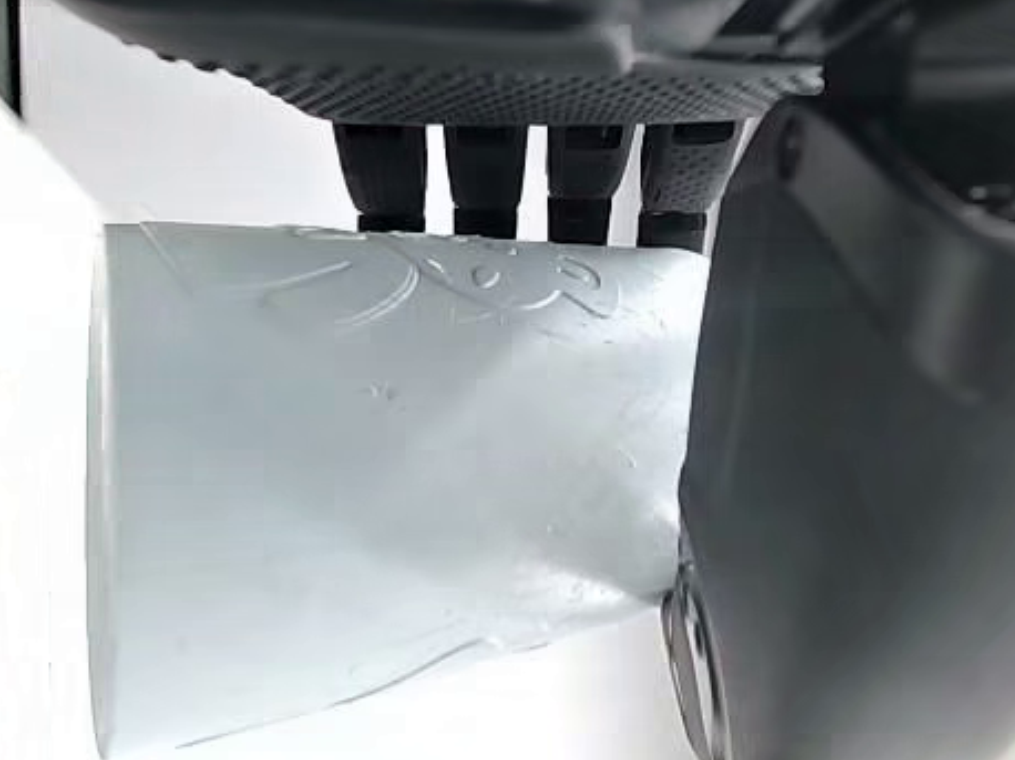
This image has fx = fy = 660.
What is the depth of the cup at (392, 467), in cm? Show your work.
True size: about 6.1 cm
Endpoints: (383, 689), (403, 235)
Size in pixels = sqrt((403 - 383)^2 + (689 - 235)^2) = 454 px
Distance from the camera = focal length * true size / size in pixels = 660 * 6.1 / 454 = 8.9 cm
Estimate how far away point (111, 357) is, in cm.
7.8
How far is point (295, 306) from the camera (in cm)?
8.8
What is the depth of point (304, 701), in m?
0.080
